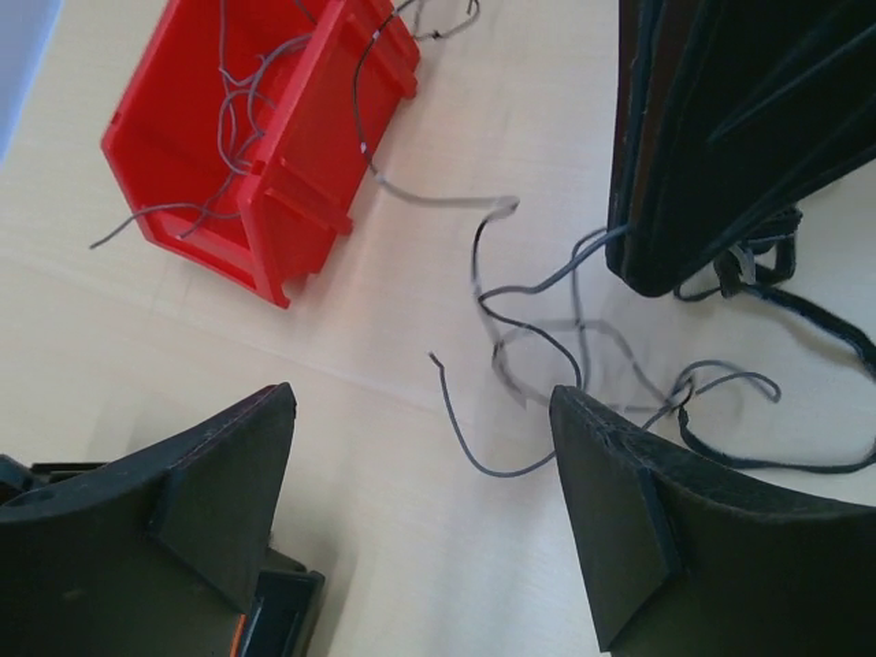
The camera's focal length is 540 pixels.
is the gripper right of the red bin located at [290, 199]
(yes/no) Yes.
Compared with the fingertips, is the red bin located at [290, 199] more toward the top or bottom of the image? Top.
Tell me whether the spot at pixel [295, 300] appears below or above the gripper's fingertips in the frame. Above.
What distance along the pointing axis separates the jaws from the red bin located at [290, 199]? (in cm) 13.2
